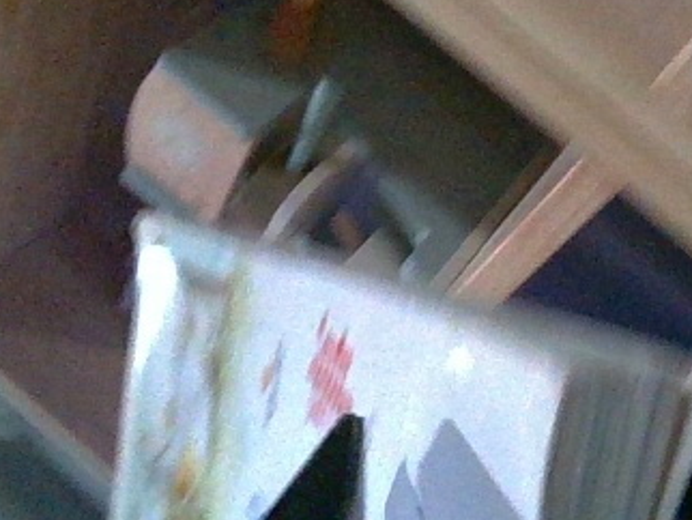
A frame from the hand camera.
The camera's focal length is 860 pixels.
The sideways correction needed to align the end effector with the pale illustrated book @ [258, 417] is 3.7cm left.
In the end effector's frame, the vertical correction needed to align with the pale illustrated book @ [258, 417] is 4.0cm down.
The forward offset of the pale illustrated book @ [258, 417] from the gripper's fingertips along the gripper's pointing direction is 5.1cm.
